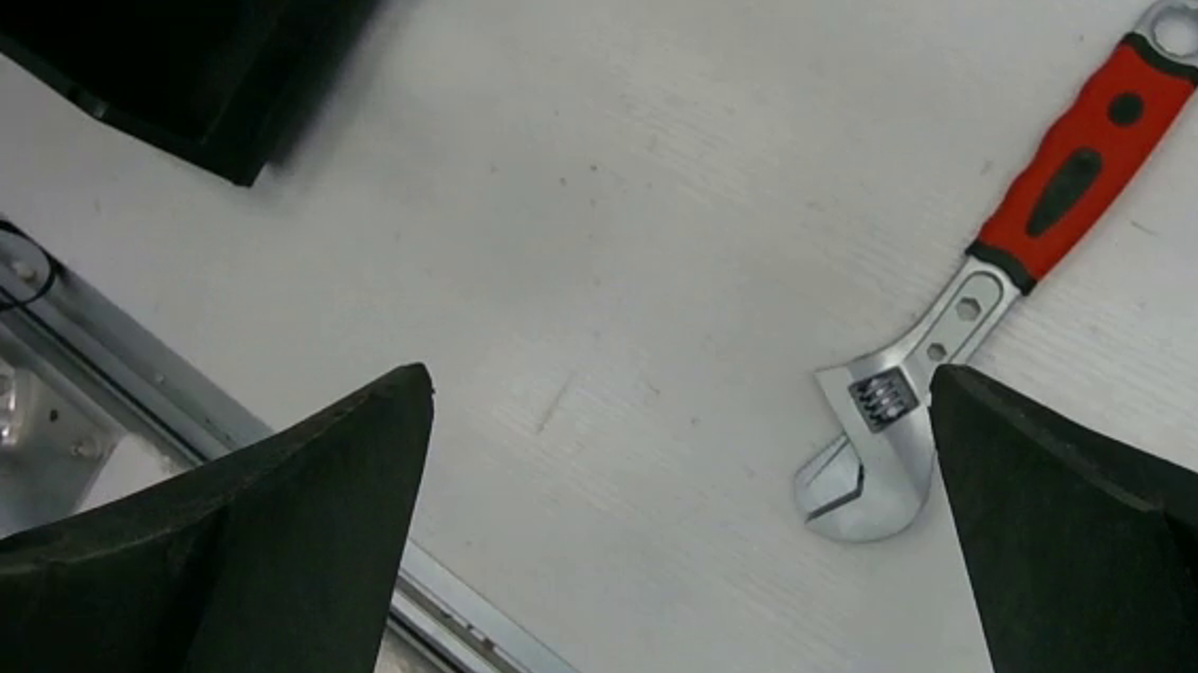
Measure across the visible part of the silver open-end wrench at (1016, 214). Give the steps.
Real span ≈ 24.5 cm
Endpoints: (811, 528), (1156, 3)
Span in the image = √((1156 − 811)² + (528 − 3)²) = 628 px
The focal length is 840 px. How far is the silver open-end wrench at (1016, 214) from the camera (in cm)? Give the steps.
Depth = focal length × real span ÷ span in the image = 840 × 24.5 ÷ 628 = 32.8 cm
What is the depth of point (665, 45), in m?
0.378
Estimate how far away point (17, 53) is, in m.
0.367
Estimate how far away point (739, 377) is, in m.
0.346
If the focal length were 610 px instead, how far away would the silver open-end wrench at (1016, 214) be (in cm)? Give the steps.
Depth = focal length × real span ÷ span in the image = 610 × 24.5 ÷ 628 = 23.8 cm
